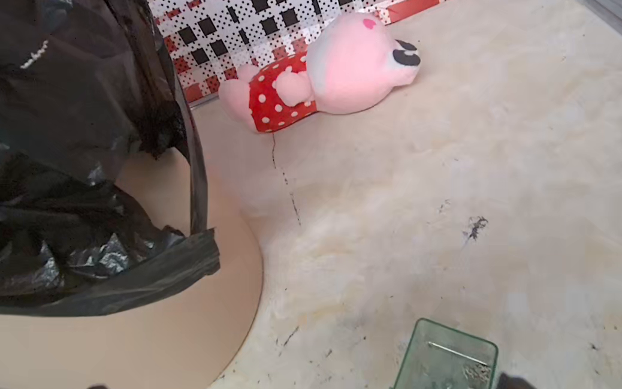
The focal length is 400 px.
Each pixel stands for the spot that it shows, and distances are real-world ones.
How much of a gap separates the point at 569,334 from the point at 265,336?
219 millimetres

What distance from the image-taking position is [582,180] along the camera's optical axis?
1.082ft

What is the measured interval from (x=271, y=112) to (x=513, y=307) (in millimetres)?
280

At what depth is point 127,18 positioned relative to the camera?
21.0cm

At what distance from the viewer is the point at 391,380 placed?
0.947 ft

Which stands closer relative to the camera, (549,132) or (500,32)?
(549,132)

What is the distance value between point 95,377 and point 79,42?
20.1cm

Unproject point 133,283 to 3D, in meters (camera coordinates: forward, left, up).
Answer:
(0.183, 0.081, -0.038)

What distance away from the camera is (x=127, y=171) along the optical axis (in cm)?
19.5

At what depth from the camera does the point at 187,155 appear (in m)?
0.222

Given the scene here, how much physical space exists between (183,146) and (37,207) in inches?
2.97

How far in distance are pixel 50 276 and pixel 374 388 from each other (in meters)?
0.218

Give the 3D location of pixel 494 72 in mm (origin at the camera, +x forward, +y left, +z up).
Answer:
(426, -192, 119)

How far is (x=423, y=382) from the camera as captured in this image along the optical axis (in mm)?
281

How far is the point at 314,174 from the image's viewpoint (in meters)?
0.422

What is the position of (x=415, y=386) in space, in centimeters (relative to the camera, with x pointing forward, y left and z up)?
(28.2, -7.2, -12.3)

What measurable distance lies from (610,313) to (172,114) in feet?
0.980

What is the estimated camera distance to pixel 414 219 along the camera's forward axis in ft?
1.170

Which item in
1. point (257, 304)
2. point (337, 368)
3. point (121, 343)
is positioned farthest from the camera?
point (257, 304)

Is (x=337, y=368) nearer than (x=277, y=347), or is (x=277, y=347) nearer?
(x=337, y=368)

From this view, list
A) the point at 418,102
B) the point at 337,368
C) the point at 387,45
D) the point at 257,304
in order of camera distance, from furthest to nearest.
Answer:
1. the point at 418,102
2. the point at 387,45
3. the point at 257,304
4. the point at 337,368

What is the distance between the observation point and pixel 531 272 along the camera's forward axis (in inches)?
11.85

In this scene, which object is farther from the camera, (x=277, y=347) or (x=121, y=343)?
(x=277, y=347)
